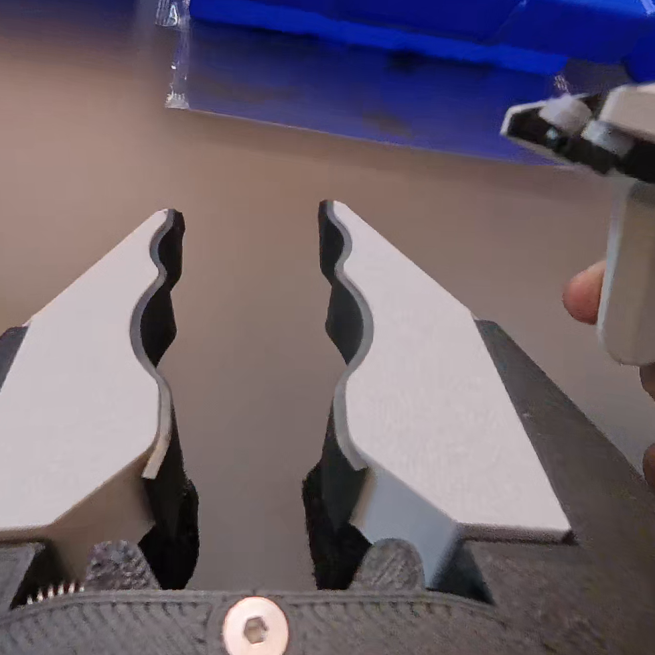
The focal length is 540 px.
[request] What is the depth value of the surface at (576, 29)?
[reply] 23.5 centimeters
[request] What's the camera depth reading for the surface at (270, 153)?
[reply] 21.1 centimeters
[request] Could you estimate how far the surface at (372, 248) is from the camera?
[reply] 11.5 centimeters
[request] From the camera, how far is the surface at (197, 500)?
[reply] 15.4 centimeters
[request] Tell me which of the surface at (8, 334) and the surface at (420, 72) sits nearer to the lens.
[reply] the surface at (8, 334)
